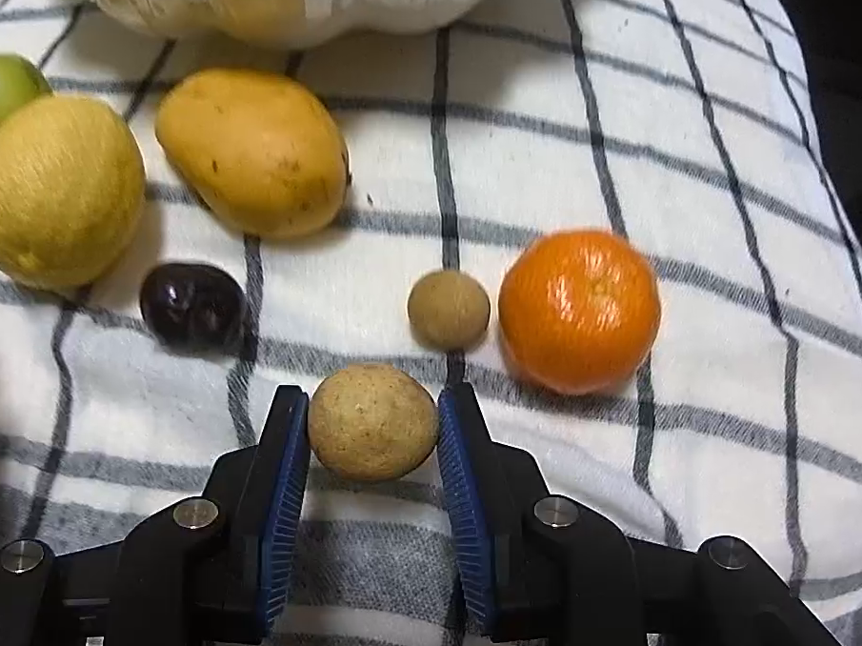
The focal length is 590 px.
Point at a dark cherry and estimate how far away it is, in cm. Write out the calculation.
Location: (190, 303)
Opposite edges: (190, 348), (194, 263)
Size in the image = sqrt((194 - 190)^2 + (348 - 263)^2) = 85 px
Actual size: about 2.3 cm
Distance = focal length * actual size / size in the image = 590 * 2.3 / 85 = 16.0 cm
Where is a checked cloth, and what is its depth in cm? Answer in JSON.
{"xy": [635, 91], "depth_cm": 22.7}
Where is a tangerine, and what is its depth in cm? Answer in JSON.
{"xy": [582, 294], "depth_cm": 14.2}
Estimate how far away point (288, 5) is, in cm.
17.0
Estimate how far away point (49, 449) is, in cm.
14.7
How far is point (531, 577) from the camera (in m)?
0.066
